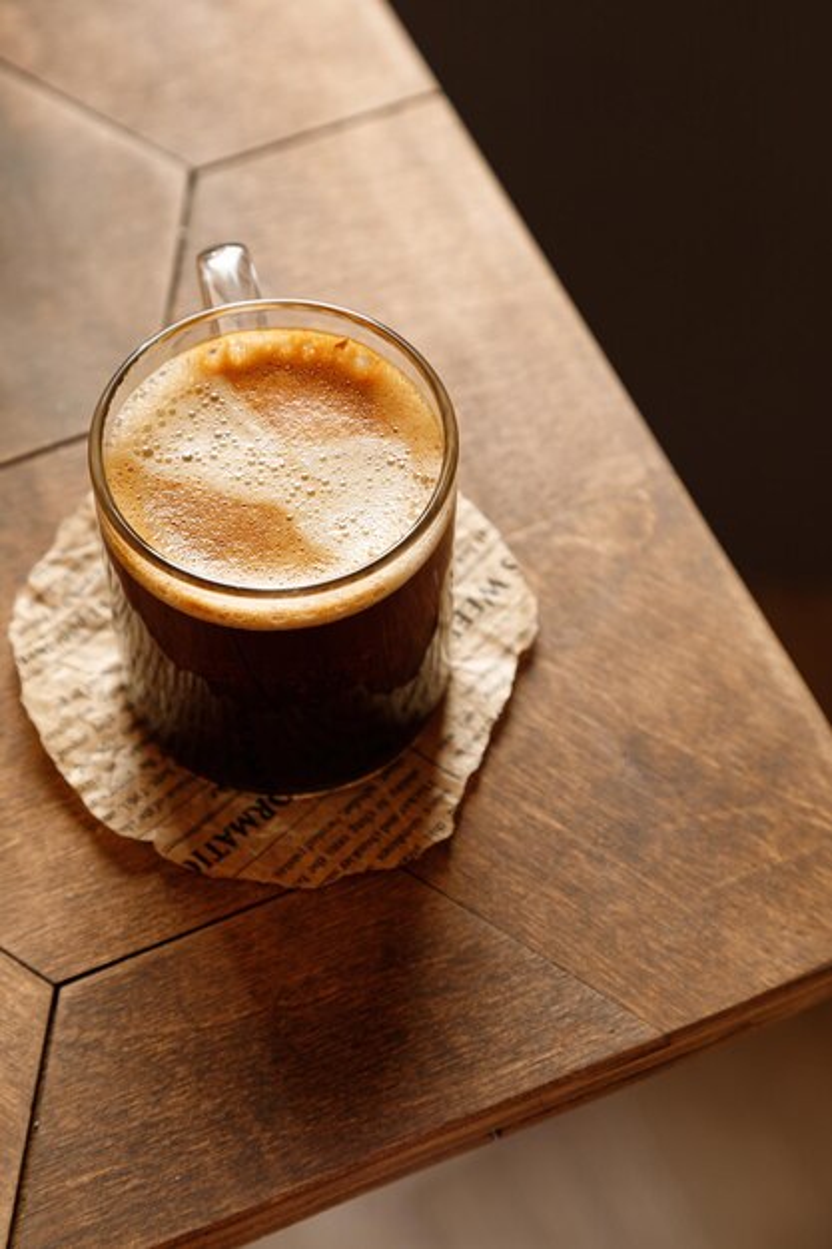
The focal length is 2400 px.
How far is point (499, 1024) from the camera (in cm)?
54.2
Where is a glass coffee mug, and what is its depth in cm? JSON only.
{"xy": [218, 615], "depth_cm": 50.8}
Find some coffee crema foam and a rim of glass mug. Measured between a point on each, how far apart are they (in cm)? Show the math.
Coffee crema foam: pixel (270, 461), depth ≈ 52.6 cm
Rim of glass mug: pixel (256, 316), depth ≈ 54.3 cm
Gap in the image plane ≈ 3.4 cm
Depth gap = 54.3 - 52.6 = 1.7 cm
Distance = √(gap in the image plane² + depth gap²) = √(3.4² + 1.7²) = 3.8 cm
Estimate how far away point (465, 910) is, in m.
0.555
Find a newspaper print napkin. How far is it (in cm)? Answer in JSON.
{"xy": [254, 819], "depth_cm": 56.3}
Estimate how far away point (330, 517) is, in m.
0.519
